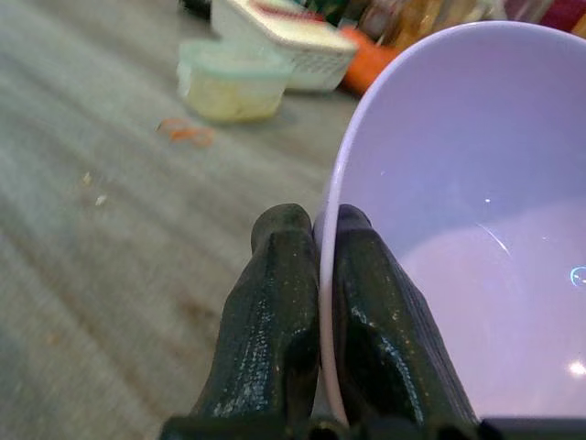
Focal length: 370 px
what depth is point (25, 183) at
Approximately 19.4 cm.
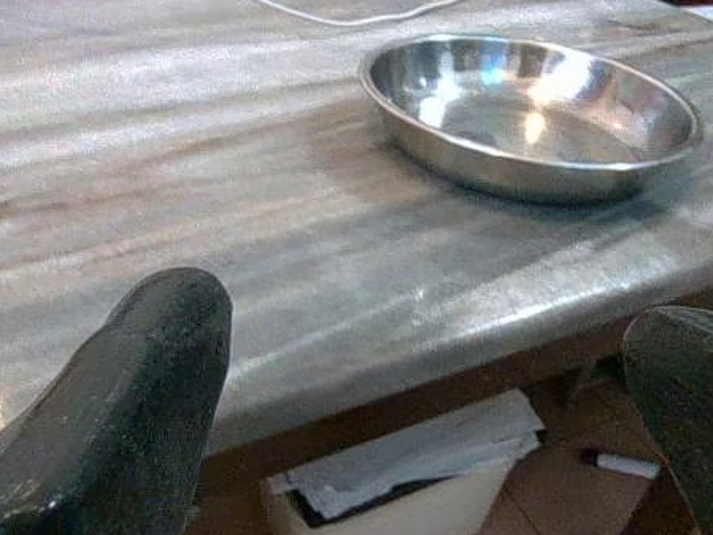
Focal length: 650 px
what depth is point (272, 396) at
Approximately 18.3 cm.
